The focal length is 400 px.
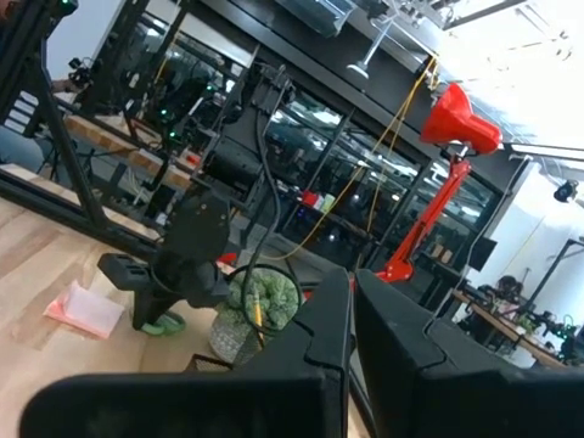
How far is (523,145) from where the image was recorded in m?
4.519

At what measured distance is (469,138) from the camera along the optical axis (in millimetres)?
746

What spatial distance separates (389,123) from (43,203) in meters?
4.230

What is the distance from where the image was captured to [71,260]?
0.616 m

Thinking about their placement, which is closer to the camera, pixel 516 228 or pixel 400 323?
pixel 400 323

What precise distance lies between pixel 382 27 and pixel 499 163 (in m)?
2.142

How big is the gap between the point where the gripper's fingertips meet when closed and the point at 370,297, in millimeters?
20

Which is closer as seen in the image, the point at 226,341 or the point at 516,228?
the point at 226,341

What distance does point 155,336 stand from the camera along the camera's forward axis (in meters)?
0.549

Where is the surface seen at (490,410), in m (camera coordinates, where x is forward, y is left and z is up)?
(0.042, -0.022, -0.021)

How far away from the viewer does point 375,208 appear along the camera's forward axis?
4592 millimetres

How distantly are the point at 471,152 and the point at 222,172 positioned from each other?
53.0 cm

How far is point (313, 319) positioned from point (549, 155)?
513.5cm

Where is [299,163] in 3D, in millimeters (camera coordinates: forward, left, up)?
(4407, -97, 611)

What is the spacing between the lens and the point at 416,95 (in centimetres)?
450.1

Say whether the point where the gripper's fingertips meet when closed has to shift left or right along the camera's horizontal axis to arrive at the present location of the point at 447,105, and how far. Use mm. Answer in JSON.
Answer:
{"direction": "right", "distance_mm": 274}

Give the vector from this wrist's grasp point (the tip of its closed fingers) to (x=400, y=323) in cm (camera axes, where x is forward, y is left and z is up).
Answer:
(-3.4, -0.2, -0.1)

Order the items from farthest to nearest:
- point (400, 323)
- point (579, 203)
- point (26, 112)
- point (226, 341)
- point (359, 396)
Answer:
point (579, 203) → point (26, 112) → point (359, 396) → point (226, 341) → point (400, 323)

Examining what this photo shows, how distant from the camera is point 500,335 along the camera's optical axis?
342.9 centimetres

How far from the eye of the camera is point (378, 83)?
442.7cm

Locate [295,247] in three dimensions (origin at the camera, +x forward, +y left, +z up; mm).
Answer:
(4506, -45, -321)

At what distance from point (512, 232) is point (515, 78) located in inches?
70.54

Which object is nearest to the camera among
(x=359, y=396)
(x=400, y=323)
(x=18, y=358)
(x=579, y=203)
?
(x=400, y=323)

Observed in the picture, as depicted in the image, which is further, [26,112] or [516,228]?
[516,228]

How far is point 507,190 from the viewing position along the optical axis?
4.696m

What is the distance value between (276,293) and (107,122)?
173.1 centimetres

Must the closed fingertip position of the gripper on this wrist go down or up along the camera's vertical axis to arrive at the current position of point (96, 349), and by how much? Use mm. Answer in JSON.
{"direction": "down", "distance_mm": 131}
